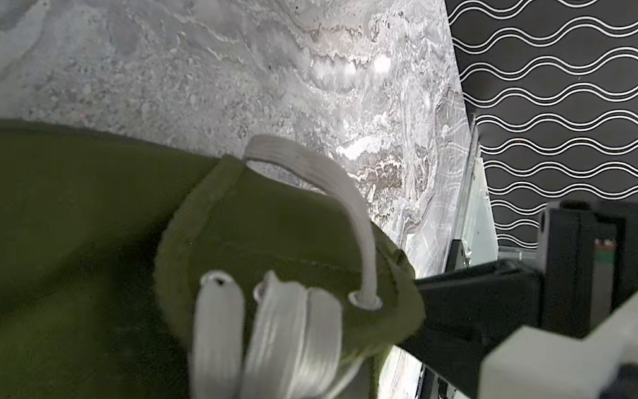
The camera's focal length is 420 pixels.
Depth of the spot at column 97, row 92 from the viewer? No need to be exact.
That's 13 cm.
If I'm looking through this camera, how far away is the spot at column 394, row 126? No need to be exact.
33 cm.
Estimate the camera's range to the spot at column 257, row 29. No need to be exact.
19 cm or so.
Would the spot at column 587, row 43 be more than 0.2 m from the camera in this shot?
Yes
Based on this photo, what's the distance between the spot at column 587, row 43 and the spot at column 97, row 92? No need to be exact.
54 cm
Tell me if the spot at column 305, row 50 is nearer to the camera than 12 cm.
No
